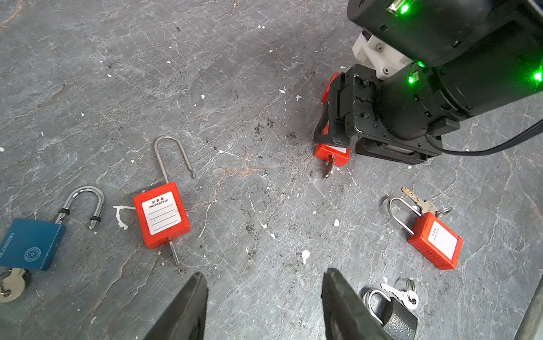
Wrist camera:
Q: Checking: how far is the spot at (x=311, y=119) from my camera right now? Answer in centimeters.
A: About 33.5 centimeters.
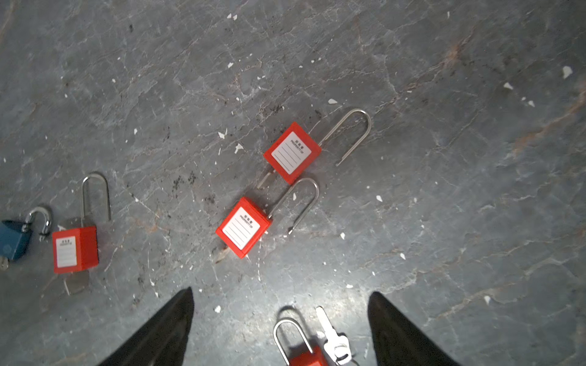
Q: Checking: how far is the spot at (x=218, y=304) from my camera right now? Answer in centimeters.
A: About 22.8 centimeters.
